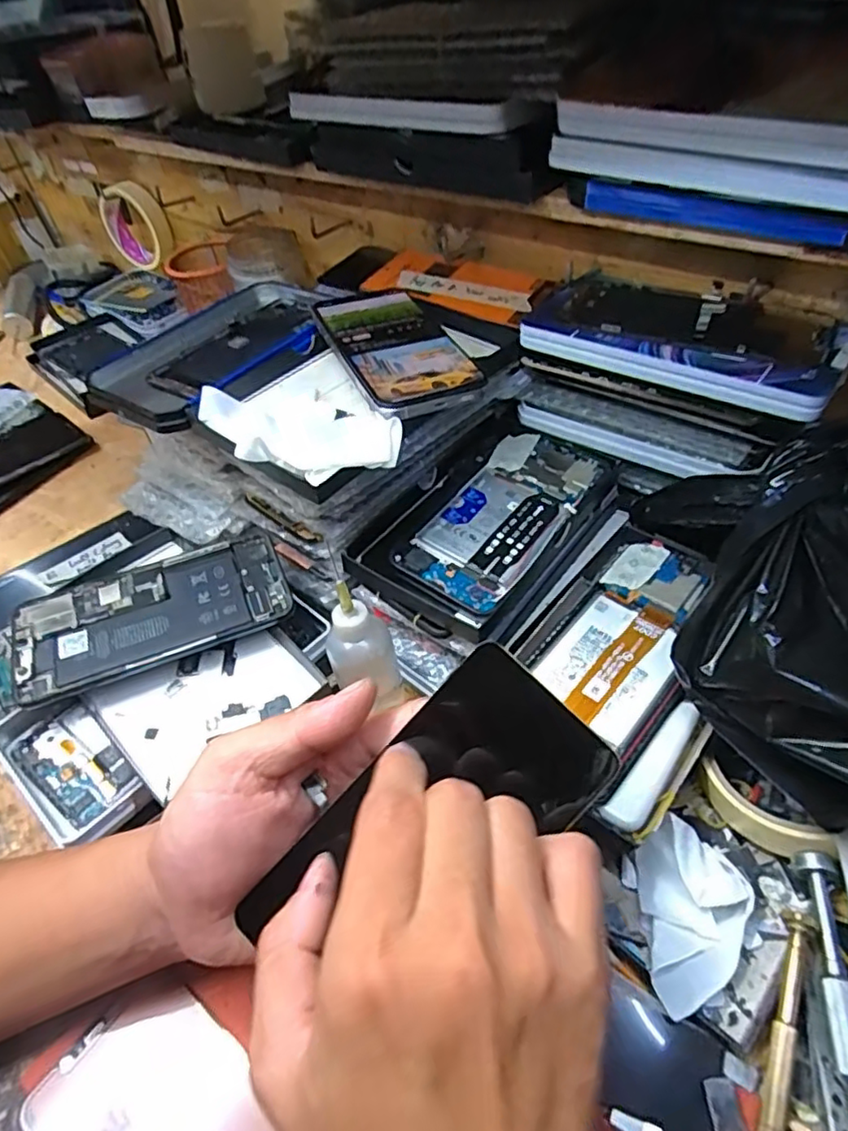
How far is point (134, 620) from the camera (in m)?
0.372
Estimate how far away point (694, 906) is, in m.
0.259
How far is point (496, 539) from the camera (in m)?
0.397
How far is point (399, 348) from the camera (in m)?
0.392
